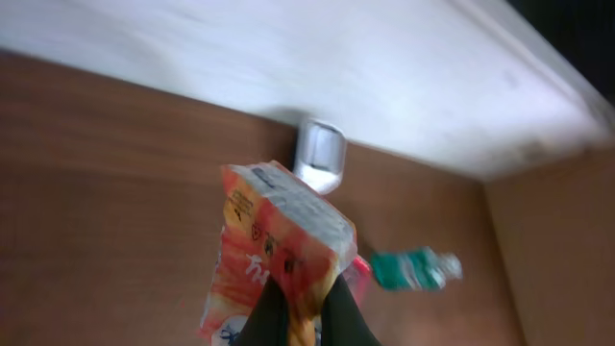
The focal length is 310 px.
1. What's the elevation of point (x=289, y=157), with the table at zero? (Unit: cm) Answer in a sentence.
Point (x=289, y=157) is 0.0 cm above the table.
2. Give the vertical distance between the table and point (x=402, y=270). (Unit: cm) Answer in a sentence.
Measured up from the table, point (x=402, y=270) is at 7.4 cm.
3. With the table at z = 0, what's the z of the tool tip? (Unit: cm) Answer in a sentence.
The fingertips are 40.4 cm off the table.
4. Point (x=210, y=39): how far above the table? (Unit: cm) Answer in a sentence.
Point (x=210, y=39) is 14.5 cm above the table.
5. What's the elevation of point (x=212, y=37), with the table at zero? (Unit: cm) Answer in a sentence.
Relative to the table, the height of point (x=212, y=37) is 15.1 cm.
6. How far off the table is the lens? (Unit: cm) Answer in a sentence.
The lens's height over the table is 48.7 cm.
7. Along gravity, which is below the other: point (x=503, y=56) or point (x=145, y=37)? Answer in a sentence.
Of point (x=503, y=56) and point (x=145, y=37), point (x=145, y=37) is lower.
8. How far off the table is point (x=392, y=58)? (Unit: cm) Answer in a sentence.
Measured up from the table, point (x=392, y=58) is at 25.4 cm.
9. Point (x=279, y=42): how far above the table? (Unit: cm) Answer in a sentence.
Relative to the table, the height of point (x=279, y=42) is 19.1 cm.
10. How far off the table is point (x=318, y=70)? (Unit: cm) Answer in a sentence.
Measured up from the table, point (x=318, y=70) is at 16.8 cm.
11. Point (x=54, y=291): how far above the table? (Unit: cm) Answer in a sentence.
Measured up from the table, point (x=54, y=291) is at 0.0 cm.
